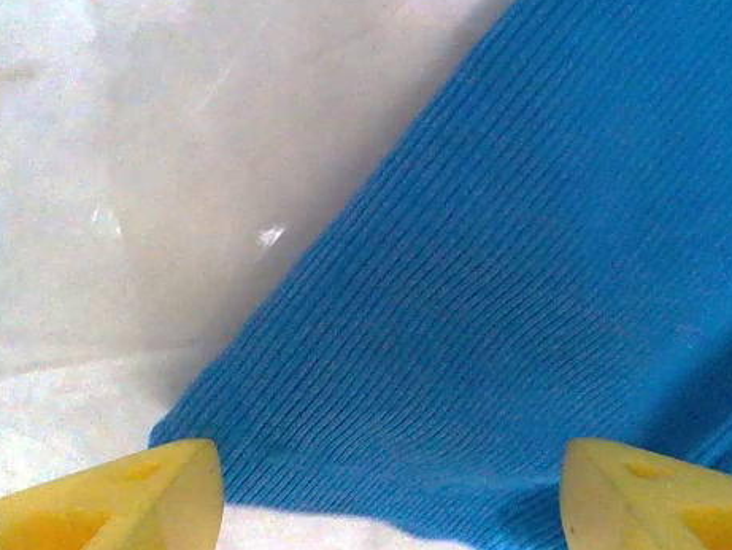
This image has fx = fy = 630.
1. so is the ribbed blue cloth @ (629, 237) left of the tool tip or what
(Y/N)
N.
2. For the gripper to line up with the ribbed blue cloth, what vertical move in the gripper frame is needed?
Up by 2.6 cm.
3. Forward gap along the tool axis between gripper tips and the ribbed blue cloth?
2.6 cm.
